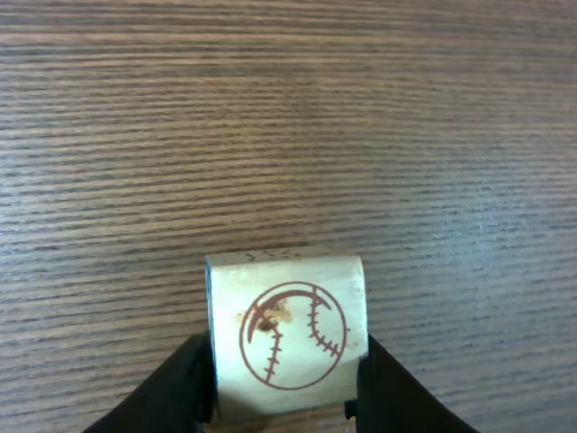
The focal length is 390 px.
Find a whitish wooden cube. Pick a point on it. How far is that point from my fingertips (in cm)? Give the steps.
Where the fingertips would meet: at (280, 355), depth: about 9.5 cm
Whitish wooden cube: at (286, 294), depth: about 7.7 cm
Ahead = object depth - fingertip depth = 7.7 - 9.5 = -1.8 cm
Right of the fingertips: about 0.1 cm
Down from the fingertips: about -1.9 cm
Total distance = sqrt(ahead^2 + right^2 + down^2) = sqrt((-1.8)^2 + 0.1^2 + (-1.9)^2) = 2.6 cm
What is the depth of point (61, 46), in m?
0.094
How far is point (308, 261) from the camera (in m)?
0.079
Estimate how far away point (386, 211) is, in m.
0.113
